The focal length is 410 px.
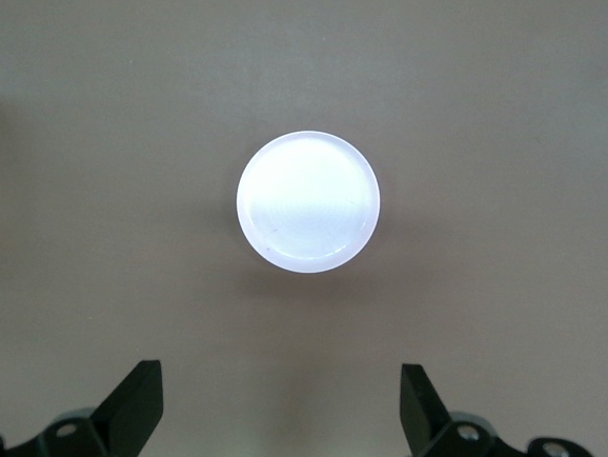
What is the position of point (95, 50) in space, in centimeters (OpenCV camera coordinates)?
(-25.9, -22.1, 50.3)

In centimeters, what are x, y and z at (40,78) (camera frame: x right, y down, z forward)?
(-33.0, -18.8, 50.9)

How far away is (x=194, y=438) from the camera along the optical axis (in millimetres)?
616

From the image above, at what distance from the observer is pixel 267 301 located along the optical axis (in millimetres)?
573

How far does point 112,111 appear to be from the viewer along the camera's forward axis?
1.701 feet

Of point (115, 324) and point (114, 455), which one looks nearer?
point (114, 455)

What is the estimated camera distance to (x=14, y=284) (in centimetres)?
56.3

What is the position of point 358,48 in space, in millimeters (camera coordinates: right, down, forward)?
(68, -225, 506)

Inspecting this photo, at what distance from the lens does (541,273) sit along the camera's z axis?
0.569 meters

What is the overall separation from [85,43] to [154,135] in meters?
0.135

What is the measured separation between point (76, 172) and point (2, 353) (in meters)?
0.288

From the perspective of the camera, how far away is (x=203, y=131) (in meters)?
0.525

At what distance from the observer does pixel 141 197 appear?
0.541 meters

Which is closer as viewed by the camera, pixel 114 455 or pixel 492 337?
pixel 114 455

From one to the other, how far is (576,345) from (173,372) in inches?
23.43

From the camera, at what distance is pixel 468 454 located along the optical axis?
0.096 metres

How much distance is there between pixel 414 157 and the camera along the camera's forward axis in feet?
1.753

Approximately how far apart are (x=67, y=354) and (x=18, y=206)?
0.711 ft

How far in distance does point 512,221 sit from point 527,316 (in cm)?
14.4

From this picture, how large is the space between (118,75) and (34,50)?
0.343 feet

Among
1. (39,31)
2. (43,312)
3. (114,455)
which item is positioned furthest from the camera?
(43,312)

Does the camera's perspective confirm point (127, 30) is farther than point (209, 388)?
No

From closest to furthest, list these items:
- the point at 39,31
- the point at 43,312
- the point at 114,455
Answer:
the point at 114,455 → the point at 39,31 → the point at 43,312
